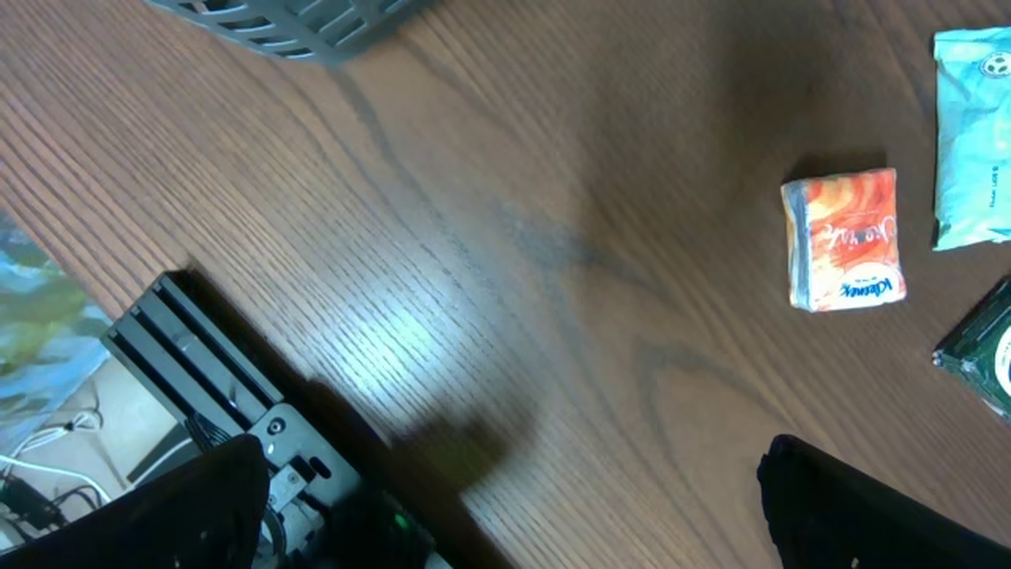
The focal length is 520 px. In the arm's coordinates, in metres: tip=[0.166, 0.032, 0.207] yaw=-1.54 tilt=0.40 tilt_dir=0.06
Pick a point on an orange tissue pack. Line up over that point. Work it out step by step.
Orange tissue pack: pixel (841, 206)
Going straight down, the gripper lands at: (512, 322)
Offset right in the image ≈ 0.173 m
Offset up in the image ≈ 0.069 m
Image right, in the arm's axes = (cos(yaw), sin(yaw)) = (cos(-1.54), sin(-1.54)) = (0.031, -1.000)
Image up, in the arm's axes = (-sin(yaw), cos(yaw)) = (1.000, 0.031)
Move = offset right × image right + offset up × image up = 0.173 × (0.031, -1.000) + 0.069 × (1.000, 0.031) = (0.074, -0.171) m
New position = tip + move = (0.166, 0.032) + (0.074, -0.171) = (0.240, -0.139) m
Distance to move = √(0.074² + (-0.171)²) = 0.186 m
Lined up before the move (within 0.02 m)? 0.186 ≥ 0.02, so no
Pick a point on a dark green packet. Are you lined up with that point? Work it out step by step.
Dark green packet: pixel (973, 348)
Going straight down, the gripper lands at: (512, 322)
Offset right in the image ≈ 0.261 m
Offset up in the image ≈ -0.009 m
Image right, in the arm's axes = (cos(yaw), sin(yaw)) = (cos(-1.54), sin(-1.54)) = (0.031, -1.000)
Image up, in the arm's axes = (-sin(yaw), cos(yaw)) = (1.000, 0.031)
Move = offset right × image right + offset up × image up = 0.261 × (0.031, -1.000) + (-0.009) × (1.000, 0.031) = (-0.001, -0.261) m
New position = tip + move = (0.166, 0.032) + (-0.001, -0.261) = (0.165, -0.229) m
Distance to move = √((-0.001)² + (-0.261)²) = 0.261 m
Lined up (within 0.02 m)? 0.261 ≥ 0.02, so no
